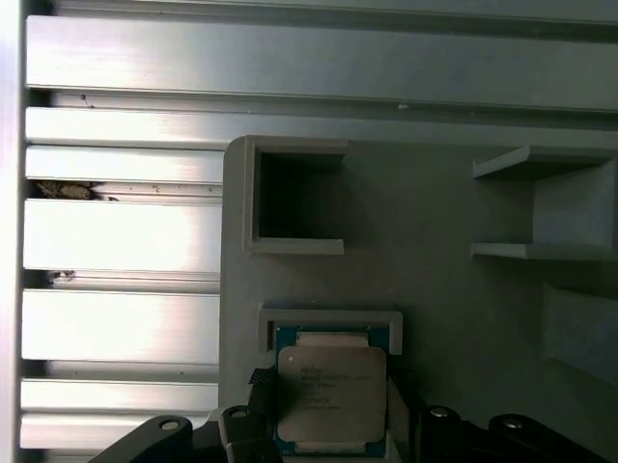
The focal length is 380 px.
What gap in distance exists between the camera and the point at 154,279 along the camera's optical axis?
0.168m

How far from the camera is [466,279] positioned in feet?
0.540

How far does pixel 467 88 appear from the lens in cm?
17.0

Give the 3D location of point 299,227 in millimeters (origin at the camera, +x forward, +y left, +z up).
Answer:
(161, 4, 4)

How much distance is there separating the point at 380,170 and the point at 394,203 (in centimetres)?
1.5

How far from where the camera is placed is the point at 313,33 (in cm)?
16.7

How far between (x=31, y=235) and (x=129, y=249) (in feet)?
0.142

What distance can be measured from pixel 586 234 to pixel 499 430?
0.080m

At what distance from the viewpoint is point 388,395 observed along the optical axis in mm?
144

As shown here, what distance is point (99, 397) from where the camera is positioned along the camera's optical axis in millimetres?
168

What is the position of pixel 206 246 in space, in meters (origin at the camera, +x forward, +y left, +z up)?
(0.167, 0.045, -0.004)

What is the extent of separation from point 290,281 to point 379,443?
0.238ft

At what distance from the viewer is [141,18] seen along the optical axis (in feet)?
0.545

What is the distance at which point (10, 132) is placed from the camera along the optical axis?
0.163 metres
